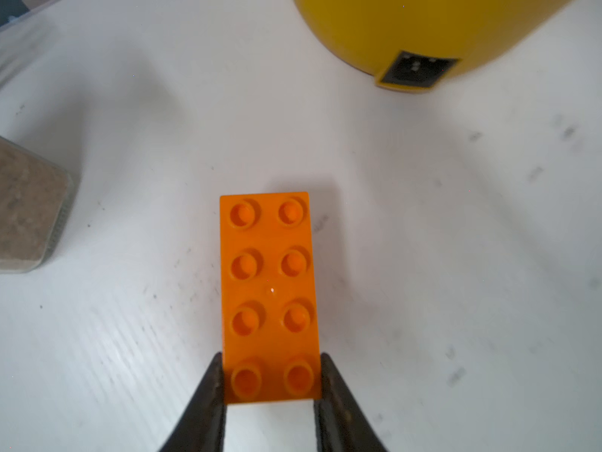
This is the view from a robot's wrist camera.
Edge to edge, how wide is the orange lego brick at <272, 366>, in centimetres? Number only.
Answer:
3.1
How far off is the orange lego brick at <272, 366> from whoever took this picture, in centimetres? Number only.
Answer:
8.1
